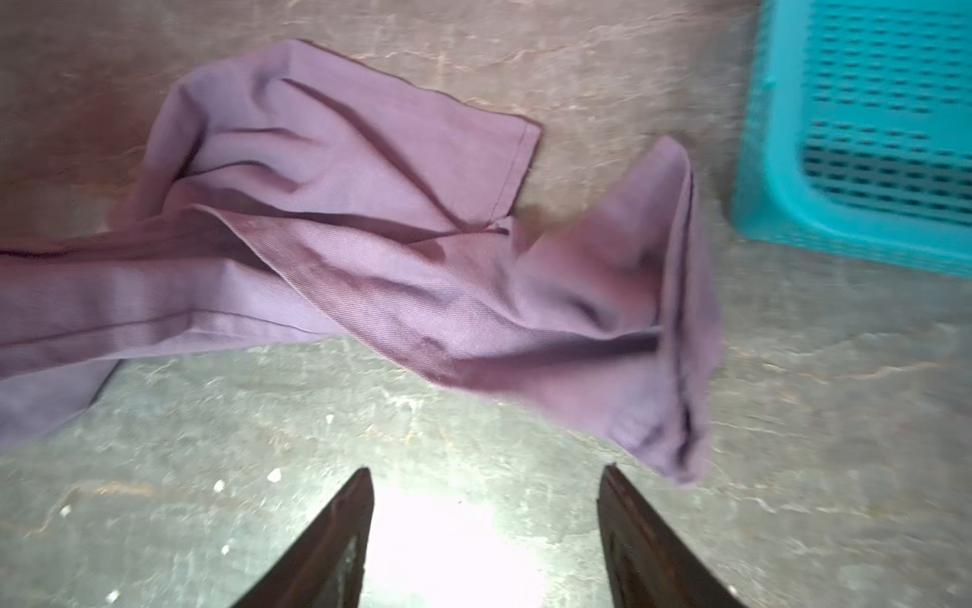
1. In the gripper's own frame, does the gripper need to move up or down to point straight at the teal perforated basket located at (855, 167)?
up
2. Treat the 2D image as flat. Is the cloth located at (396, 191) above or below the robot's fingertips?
above
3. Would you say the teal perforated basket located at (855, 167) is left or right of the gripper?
right
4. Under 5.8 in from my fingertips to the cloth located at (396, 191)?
no
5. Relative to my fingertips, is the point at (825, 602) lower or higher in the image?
lower
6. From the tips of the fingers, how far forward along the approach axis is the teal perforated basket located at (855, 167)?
approx. 0.190 m
